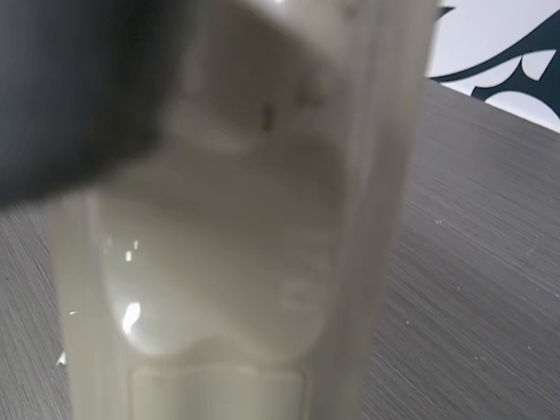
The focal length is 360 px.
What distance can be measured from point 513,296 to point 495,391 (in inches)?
3.60

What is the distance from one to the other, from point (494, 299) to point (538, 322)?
3.4 cm

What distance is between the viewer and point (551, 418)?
31.4cm

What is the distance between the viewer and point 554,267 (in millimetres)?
400

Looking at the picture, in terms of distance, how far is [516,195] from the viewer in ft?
1.503

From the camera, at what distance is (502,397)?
0.321 meters

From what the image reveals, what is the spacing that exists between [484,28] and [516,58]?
0.055 meters

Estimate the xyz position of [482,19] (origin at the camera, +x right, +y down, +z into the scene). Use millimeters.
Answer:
(255, -232, 552)

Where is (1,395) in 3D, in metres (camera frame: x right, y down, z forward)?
(-0.266, 0.167, 0.292)

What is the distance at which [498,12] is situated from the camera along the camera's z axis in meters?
0.537

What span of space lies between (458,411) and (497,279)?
0.133 meters

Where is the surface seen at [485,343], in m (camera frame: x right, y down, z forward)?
(0.172, 0.110, 0.349)

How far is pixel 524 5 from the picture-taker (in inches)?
20.36

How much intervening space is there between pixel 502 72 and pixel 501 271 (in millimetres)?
295

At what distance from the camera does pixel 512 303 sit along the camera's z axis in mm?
374

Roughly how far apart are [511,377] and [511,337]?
34 mm

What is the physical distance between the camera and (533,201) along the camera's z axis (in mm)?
452

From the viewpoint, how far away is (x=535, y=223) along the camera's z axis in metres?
0.434
